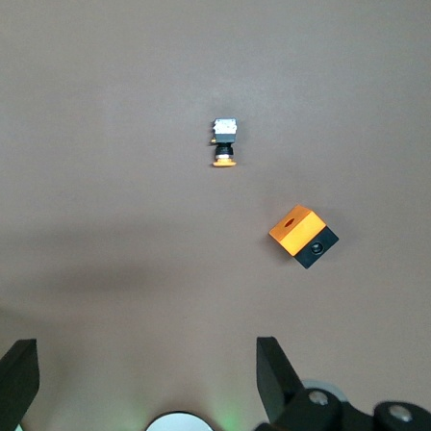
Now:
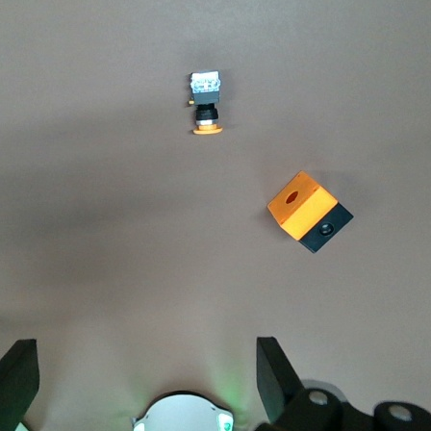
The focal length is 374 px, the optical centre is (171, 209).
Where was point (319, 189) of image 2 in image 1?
[311, 213]
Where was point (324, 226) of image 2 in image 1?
[315, 245]
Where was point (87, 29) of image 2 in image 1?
[140, 82]
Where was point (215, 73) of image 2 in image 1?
[233, 120]
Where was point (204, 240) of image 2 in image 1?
[214, 259]
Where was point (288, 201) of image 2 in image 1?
[286, 225]
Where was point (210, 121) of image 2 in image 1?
[226, 156]
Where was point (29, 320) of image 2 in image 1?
[51, 321]
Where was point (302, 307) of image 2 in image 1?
[297, 331]
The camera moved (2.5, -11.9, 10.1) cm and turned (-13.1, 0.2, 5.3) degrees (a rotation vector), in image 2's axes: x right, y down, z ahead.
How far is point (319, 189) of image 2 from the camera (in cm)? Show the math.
In image 1: (311, 213)
Lens distortion: small
Corrected for the turn = (311, 213) rotated by (13.1, -0.2, -5.3) degrees = (309, 113)
Parallax in y = 113 - 189 = -76 px
Pixels from centre = 113 - 209 = -96 px
Depth = (focal length * move down - pixels from centre * move ahead) / parallax = (374 * (-11.9) - (-96) * 10.1) / (-76) = (-4450.6 - (-969.6)) / (-76) = -3481 / (-76) = 45.8 cm
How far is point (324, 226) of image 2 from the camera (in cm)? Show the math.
In image 1: (315, 245)
Lens distortion: small
Corrected for the turn = (315, 245) rotated by (13.1, -0.2, -5.3) degrees = (313, 146)
Parallax in y = 146 - 226 = -80 px
Pixels from centre = 146 - 209 = -63 px
Depth = (focal length * move down - pixels from centre * move ahead) / parallax = (374 * (-11.9) - (-63) * 10.1) / (-80) = (-4450.6 - (-636.3)) / (-80) = -3814.3 / (-80) = 47.7 cm
